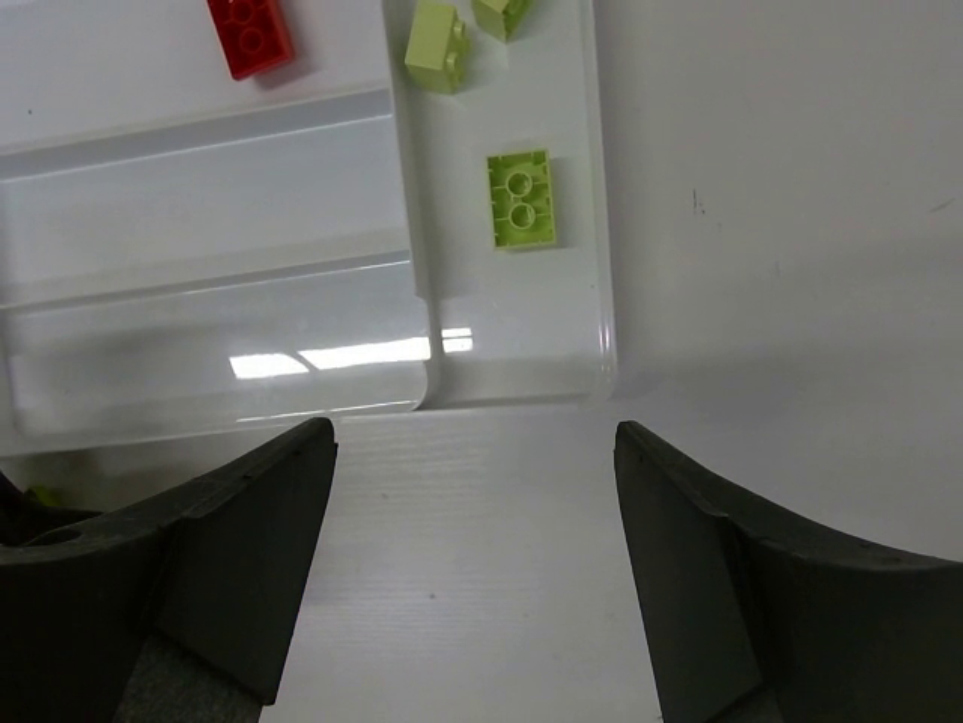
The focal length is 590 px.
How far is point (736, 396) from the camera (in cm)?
30.9
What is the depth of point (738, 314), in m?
0.307
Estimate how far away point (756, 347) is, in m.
0.307
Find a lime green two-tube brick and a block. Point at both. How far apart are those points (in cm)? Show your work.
Lime green two-tube brick: at (440, 44), depth ≈ 28.4 cm
Block: at (519, 179), depth ≈ 29.6 cm
Gap in the image plane ≈ 7.4 cm
Depth gap = 29.6 - 28.4 = 1.2 cm
Distance = √(gap in the image plane² + depth gap²) = √(7.4² + 1.2²) = 7.5 cm
